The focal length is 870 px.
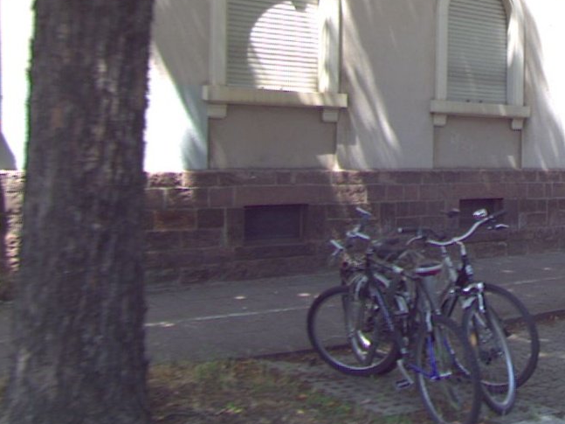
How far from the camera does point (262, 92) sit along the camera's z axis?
9408 mm

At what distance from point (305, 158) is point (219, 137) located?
106 centimetres

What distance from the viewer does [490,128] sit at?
11230 millimetres

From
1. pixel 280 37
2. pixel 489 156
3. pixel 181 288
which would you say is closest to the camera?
pixel 181 288

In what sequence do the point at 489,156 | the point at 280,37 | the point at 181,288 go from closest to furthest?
1. the point at 181,288
2. the point at 280,37
3. the point at 489,156

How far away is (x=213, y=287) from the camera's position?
893 centimetres

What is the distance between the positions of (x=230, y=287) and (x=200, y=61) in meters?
2.23

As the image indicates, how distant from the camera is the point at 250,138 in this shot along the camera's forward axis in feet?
31.1

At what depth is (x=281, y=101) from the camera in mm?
9535

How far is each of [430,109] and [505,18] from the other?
1.90 meters

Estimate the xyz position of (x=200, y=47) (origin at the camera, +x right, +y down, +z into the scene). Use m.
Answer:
(-0.81, -1.62, 9.09)

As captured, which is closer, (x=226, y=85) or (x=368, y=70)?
(x=226, y=85)

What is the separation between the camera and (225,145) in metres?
9.35

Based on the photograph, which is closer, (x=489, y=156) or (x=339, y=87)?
(x=339, y=87)

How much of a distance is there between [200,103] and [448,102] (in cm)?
330

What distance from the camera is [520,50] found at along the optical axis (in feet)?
37.1

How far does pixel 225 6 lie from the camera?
932cm

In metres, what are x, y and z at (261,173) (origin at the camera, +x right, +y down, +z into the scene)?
(-0.20, -0.40, 9.46)

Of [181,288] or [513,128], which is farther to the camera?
[513,128]

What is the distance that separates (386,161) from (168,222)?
2.83 m

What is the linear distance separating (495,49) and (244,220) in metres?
4.28

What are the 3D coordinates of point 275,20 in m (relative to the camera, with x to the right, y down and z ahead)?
(-0.06, -2.04, 9.63)

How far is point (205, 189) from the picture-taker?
913 centimetres
